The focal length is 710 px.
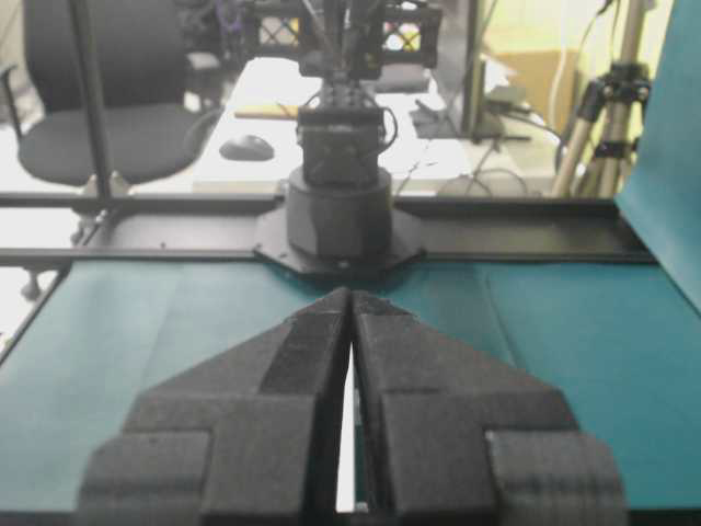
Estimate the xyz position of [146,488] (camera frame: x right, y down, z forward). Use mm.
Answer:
(-22, 24, 78)

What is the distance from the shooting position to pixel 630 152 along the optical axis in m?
1.040

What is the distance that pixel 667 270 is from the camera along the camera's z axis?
2.580 ft

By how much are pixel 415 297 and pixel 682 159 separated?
13.09 inches

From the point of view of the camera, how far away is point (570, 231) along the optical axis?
883 mm

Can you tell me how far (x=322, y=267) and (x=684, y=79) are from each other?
436 mm

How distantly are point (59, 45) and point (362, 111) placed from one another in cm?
151.8

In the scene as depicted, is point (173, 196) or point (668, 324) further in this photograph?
point (173, 196)

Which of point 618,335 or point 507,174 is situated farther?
point 507,174

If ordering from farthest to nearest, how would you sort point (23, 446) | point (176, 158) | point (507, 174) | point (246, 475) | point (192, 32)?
point (192, 32) → point (176, 158) → point (507, 174) → point (23, 446) → point (246, 475)

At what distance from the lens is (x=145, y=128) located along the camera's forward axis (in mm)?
1927

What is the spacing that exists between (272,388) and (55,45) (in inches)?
82.66

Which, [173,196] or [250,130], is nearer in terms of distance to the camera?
[173,196]

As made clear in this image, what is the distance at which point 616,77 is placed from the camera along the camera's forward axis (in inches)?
40.56

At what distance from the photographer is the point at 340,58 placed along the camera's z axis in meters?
0.695

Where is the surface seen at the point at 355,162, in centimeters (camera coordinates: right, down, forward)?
(1.0, -11.7, 75.4)

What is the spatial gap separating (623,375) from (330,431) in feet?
1.892

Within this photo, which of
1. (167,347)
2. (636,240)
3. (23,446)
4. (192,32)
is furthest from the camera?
(192,32)

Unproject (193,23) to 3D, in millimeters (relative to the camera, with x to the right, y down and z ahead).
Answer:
(-631, -1033, 2938)

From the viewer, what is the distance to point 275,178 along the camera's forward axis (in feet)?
3.555

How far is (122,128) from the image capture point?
192.4 cm

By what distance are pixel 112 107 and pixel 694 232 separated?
175.1cm

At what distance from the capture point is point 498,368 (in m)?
0.098
